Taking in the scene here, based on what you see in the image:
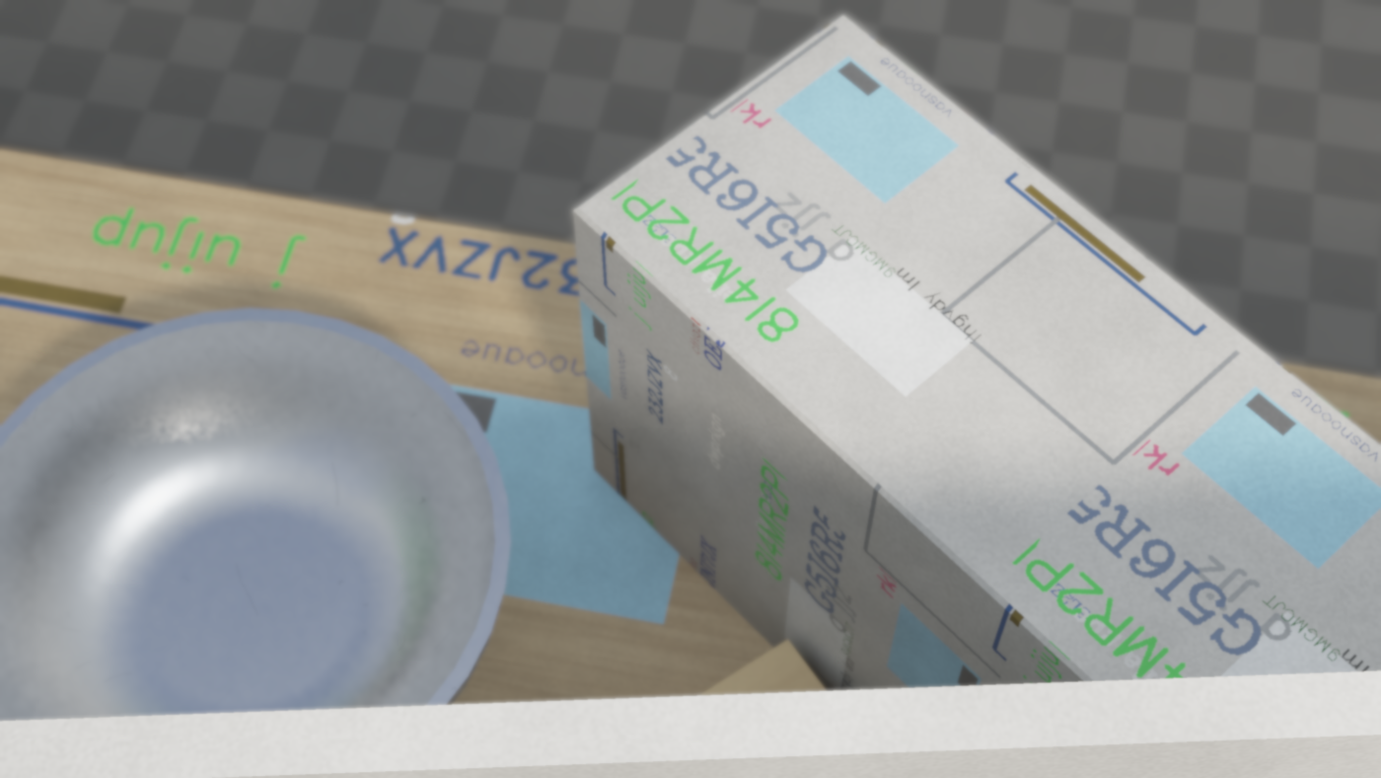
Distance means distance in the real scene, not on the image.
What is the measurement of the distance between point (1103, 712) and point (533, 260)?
0.257m

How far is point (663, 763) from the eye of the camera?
214mm

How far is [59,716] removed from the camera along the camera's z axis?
0.383 m

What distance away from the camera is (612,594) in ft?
1.343

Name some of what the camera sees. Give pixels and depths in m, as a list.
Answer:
- bowl (245, 526): 0.413 m

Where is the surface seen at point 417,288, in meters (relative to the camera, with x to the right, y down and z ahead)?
(-0.062, -0.023, 0.448)

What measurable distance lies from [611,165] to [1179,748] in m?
1.294

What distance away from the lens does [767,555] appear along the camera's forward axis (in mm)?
372

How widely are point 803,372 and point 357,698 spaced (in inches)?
4.97

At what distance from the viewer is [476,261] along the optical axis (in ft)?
1.482

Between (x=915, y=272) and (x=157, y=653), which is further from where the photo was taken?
(x=157, y=653)

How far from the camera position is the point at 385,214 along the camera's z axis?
1.503 feet

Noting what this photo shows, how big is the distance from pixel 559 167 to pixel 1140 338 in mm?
1184

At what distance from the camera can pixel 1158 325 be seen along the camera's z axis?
12.96 inches

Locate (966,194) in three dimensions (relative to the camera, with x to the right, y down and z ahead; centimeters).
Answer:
(4.8, -3.4, 34.3)

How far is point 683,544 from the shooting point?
0.407 m

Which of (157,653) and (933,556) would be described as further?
(157,653)

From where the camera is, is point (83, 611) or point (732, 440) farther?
point (83, 611)
